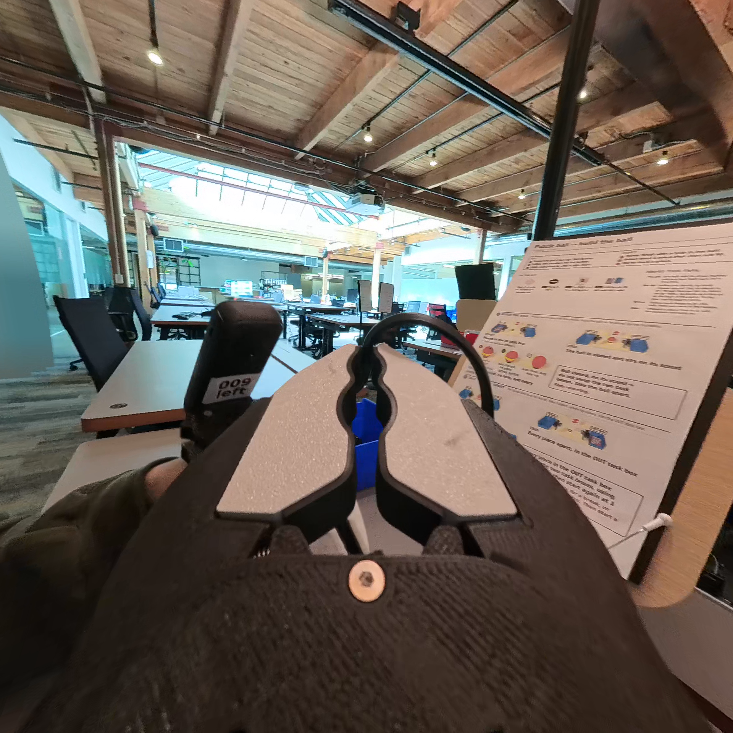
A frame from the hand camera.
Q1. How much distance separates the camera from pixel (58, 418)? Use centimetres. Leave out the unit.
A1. 240.4

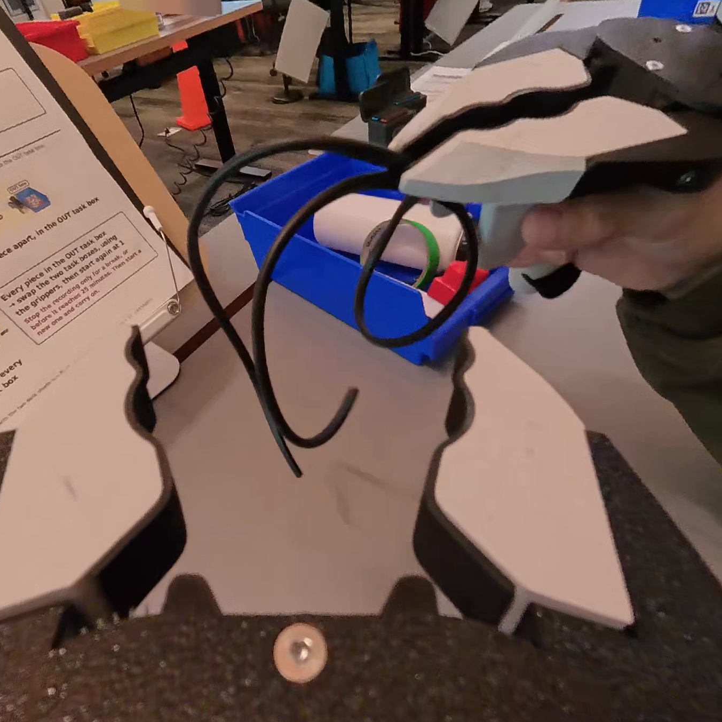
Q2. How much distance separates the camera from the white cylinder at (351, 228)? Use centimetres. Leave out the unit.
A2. 52.5

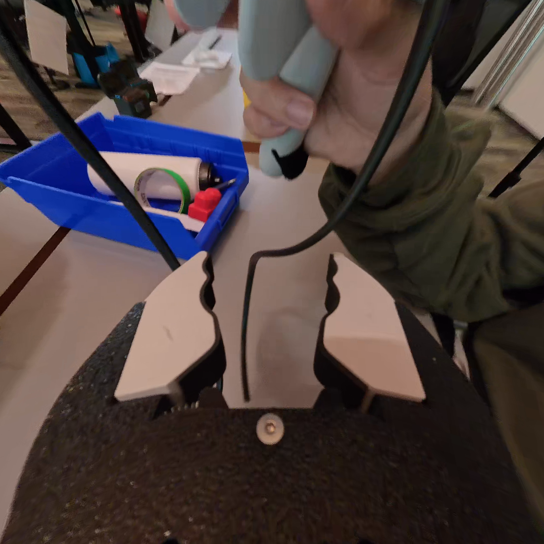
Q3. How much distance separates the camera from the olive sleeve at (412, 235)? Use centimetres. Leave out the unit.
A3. 20.3

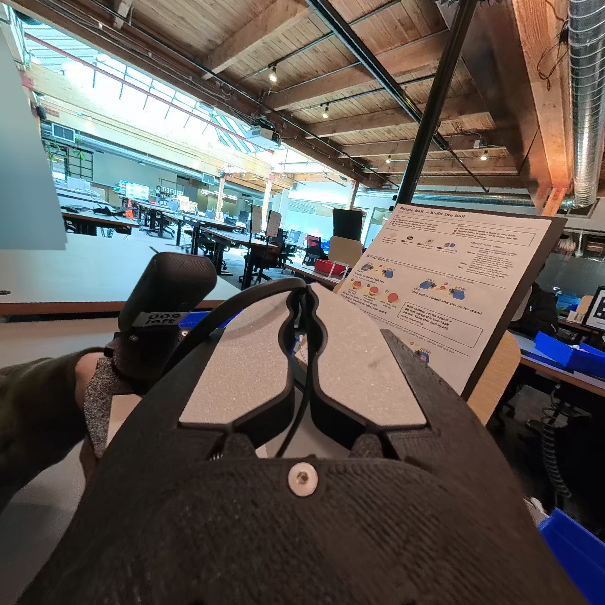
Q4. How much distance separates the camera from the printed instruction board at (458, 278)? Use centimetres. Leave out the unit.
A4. 44.9

